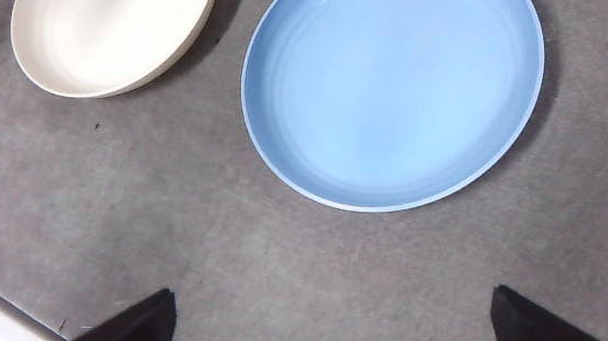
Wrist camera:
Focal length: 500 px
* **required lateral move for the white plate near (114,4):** Left
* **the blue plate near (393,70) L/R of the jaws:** Right
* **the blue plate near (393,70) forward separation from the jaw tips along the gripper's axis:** 25 cm
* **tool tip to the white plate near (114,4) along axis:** 36 cm
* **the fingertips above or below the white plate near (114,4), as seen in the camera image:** Below
